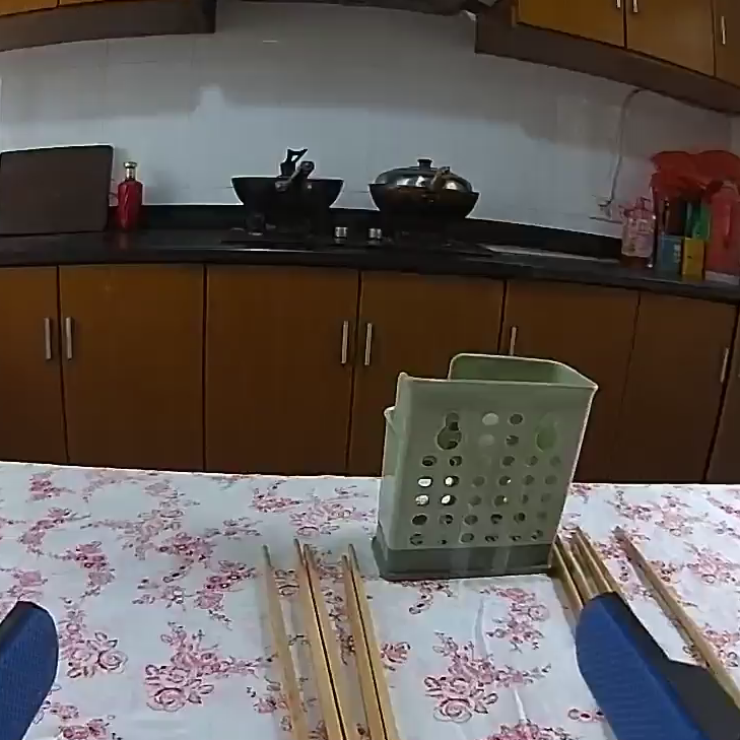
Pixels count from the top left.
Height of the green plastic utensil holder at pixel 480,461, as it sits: 135 mm
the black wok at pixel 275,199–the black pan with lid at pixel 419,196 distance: 385 mm
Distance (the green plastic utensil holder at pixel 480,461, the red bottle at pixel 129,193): 1745 mm
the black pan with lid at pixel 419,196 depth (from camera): 1588 mm
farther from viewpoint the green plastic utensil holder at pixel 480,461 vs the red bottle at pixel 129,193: the red bottle
